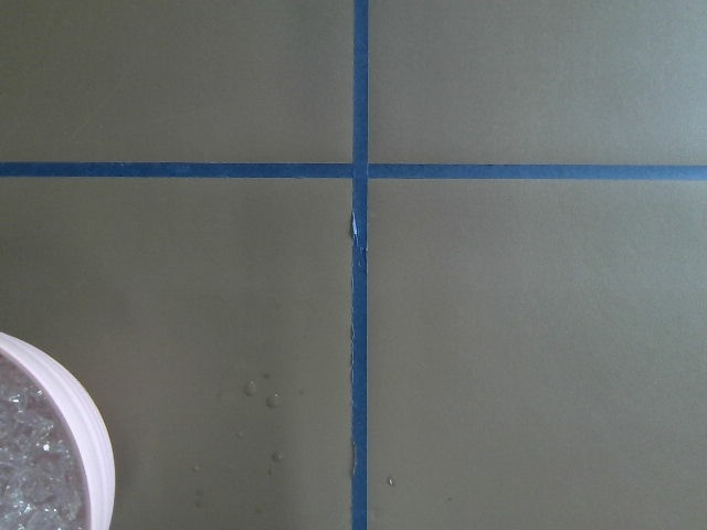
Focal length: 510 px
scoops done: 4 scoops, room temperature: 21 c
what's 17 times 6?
17 times 6 is 102.
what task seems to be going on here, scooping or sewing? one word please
scooping
Say how far the pink bowl at pixel (91, 455) is from pixel (571, 55). In inches, please.
~15.1 inches.
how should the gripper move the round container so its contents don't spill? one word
slowly
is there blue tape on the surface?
yes, there are blue tape lines crossing on the surface.
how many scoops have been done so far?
4 scoops have been done so far.
